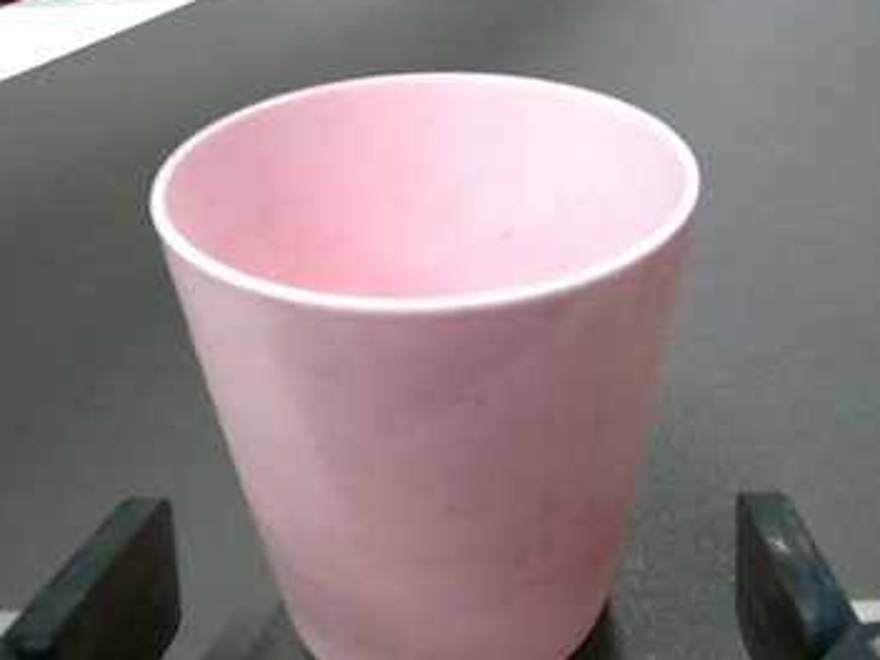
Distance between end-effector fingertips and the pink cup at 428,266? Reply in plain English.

The pink cup at 428,266 lies roughly 51 millimeters from the fingertips.

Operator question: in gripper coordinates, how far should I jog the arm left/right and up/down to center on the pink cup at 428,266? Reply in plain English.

In the gripper frame, pointing the fingers straight at the pink cup at 428,266 calls for a shift of 7 millimeters to the left and 48 millimeters up.

